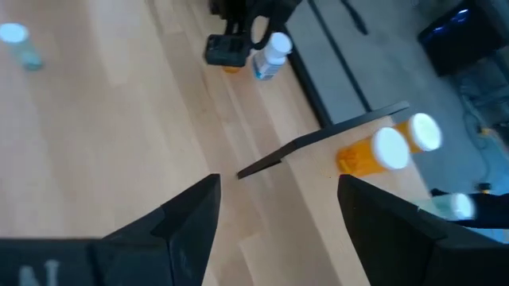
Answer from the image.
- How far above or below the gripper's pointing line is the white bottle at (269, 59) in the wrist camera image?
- Up 33 mm.
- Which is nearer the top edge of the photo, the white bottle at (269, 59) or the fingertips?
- The white bottle at (269, 59).
